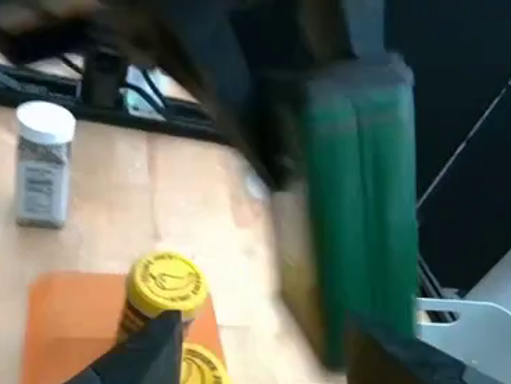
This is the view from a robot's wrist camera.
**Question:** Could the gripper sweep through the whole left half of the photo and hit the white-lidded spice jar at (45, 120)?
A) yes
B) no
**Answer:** A

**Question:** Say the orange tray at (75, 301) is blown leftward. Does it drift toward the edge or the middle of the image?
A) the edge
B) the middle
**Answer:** A

